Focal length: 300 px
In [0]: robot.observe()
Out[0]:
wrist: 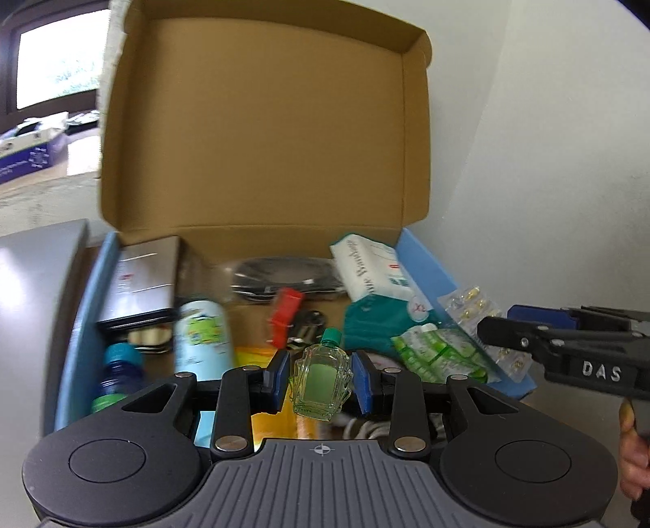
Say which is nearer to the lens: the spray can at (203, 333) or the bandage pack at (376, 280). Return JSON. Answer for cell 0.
{"result": "spray can"}

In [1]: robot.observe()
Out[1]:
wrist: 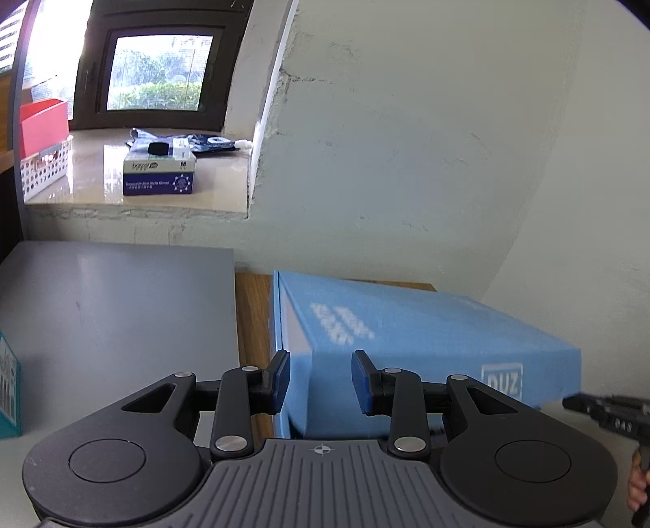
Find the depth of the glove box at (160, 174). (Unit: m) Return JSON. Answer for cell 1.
{"result_m": 0.419}

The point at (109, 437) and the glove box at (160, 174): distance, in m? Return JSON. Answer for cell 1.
{"result_m": 0.473}

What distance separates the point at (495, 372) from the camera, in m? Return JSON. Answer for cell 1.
{"result_m": 0.183}

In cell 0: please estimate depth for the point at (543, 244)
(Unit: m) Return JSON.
{"result_m": 0.383}

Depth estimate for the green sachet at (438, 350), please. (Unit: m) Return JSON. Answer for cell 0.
{"result_m": 0.232}

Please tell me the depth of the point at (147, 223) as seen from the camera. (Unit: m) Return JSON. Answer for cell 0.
{"result_m": 0.248}

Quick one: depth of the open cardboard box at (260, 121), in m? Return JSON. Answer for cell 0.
{"result_m": 0.265}

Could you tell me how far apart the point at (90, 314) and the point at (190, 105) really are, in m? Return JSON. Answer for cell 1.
{"result_m": 1.121}

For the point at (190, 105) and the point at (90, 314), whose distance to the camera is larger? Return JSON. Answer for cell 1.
{"result": "point at (190, 105)"}

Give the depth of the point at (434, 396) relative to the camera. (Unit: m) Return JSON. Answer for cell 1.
{"result_m": 0.091}

